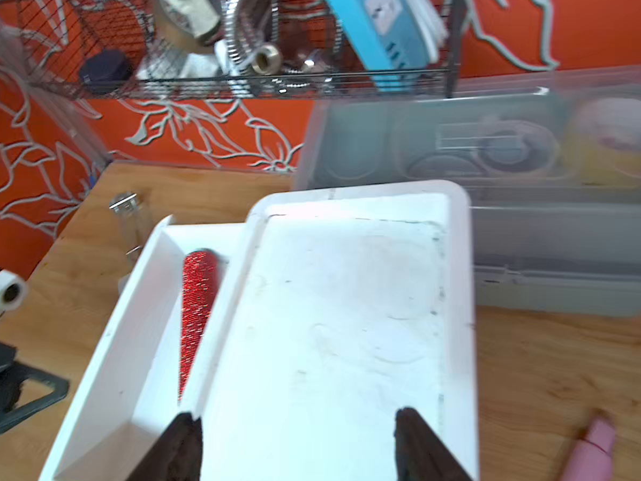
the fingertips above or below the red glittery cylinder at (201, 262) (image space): below
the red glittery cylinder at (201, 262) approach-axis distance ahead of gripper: 28.9 cm
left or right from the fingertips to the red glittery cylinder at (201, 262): left
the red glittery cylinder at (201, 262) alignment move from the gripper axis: left by 11.5 cm; down by 13.3 cm
